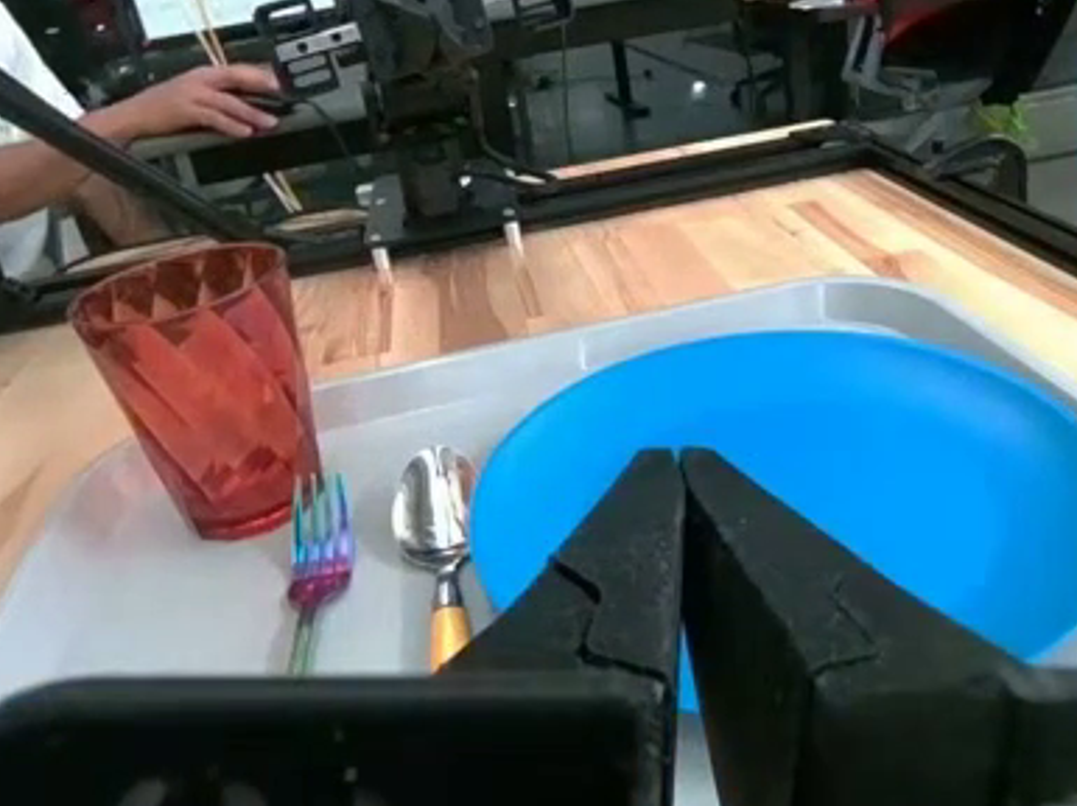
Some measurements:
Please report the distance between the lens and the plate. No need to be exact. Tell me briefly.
37 cm or so.
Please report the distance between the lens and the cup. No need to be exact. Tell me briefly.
34 cm or so.
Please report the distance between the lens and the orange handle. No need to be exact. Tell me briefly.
33 cm or so.
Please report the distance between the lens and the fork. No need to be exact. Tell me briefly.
39 cm or so.
